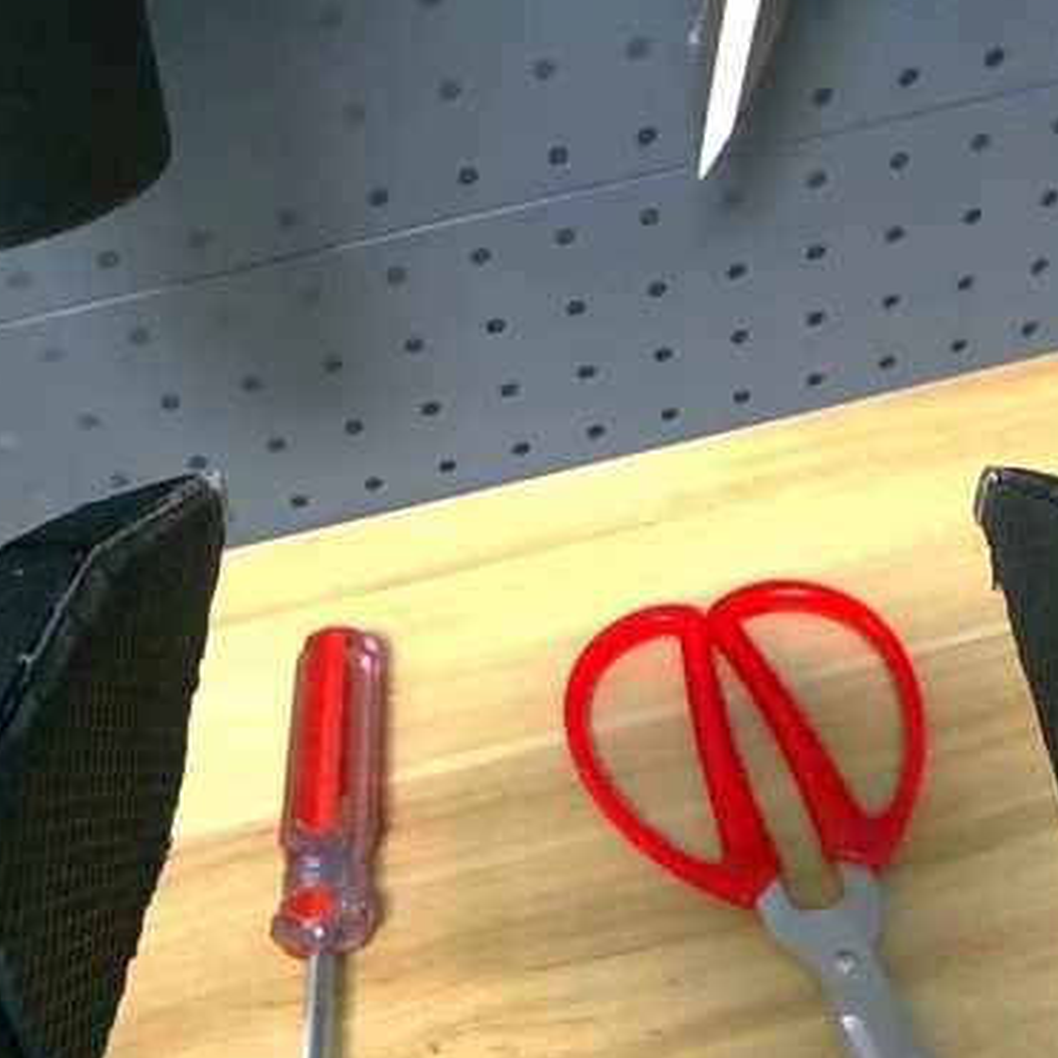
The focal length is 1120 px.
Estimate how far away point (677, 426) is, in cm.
36.2
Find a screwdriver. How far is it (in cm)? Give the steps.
Pixel: (332, 822)
Edges: (283, 855), (377, 863)
Size in the image = √((377 - 283)² + (863 - 855)²) = 94 px
True size ≈ 2.2 cm
Depth = focal length × true size / size in the image = 1120 × 2.2 / 94 = 26.2 cm
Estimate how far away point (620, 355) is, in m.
0.34
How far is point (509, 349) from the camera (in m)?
0.34
